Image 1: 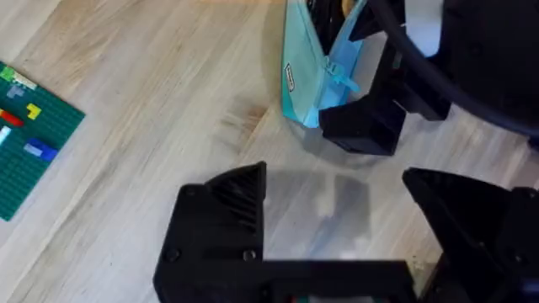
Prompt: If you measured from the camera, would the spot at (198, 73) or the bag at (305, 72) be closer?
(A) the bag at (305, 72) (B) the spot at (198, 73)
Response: (A) the bag at (305, 72)

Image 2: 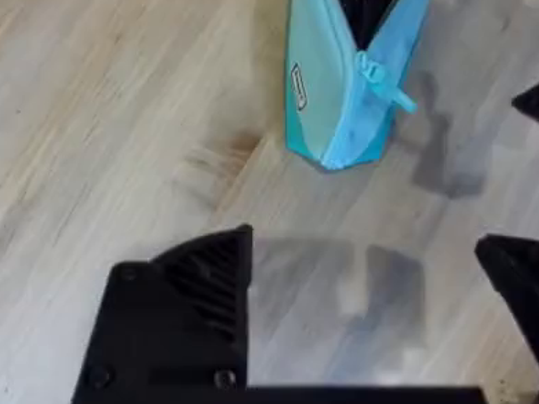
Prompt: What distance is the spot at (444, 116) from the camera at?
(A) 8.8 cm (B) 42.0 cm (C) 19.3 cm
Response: (B) 42.0 cm

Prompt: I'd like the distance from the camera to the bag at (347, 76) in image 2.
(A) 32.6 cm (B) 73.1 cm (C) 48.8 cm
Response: (A) 32.6 cm

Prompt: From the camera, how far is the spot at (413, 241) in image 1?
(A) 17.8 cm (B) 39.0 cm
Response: (B) 39.0 cm

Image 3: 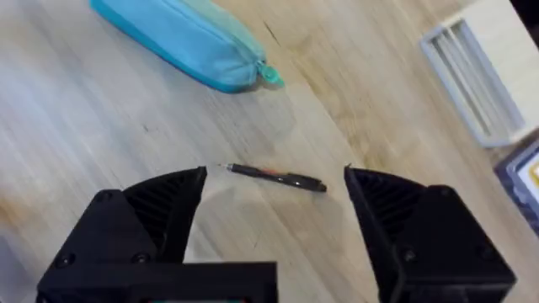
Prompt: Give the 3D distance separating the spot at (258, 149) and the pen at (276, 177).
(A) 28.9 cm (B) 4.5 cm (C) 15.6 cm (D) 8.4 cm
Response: (B) 4.5 cm

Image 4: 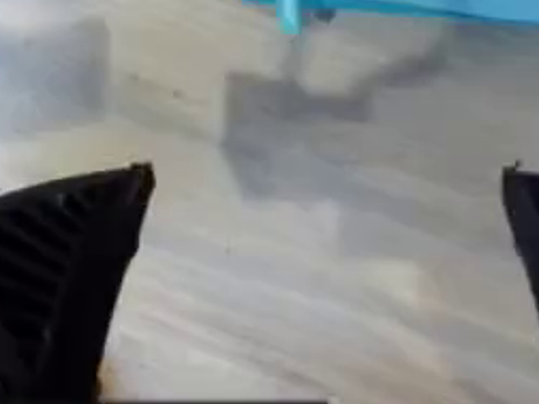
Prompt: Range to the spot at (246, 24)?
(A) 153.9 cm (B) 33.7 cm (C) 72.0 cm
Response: (B) 33.7 cm

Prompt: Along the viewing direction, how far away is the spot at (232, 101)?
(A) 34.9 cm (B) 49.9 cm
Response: (A) 34.9 cm

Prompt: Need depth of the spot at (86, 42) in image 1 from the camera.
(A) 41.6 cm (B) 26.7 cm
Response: (A) 41.6 cm

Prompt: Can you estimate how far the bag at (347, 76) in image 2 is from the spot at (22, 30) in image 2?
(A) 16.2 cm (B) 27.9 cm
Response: (B) 27.9 cm

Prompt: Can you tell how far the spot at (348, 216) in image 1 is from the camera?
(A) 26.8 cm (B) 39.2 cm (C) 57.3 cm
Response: (B) 39.2 cm

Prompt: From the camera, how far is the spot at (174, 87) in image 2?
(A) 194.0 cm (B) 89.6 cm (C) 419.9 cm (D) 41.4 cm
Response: (D) 41.4 cm

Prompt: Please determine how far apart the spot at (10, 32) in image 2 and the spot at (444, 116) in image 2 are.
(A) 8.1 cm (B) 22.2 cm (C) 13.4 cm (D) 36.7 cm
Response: (D) 36.7 cm

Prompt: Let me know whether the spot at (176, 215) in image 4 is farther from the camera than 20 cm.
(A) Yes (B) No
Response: (A) Yes

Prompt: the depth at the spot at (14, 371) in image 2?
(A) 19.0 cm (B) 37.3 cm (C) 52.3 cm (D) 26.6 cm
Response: (B) 37.3 cm

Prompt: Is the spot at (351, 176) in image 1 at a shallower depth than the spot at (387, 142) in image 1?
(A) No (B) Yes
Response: (A) No

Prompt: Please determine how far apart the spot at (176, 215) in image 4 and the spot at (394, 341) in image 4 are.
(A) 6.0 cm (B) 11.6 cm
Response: (B) 11.6 cm

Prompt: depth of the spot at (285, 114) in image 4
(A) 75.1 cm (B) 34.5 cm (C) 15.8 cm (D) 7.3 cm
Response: (B) 34.5 cm

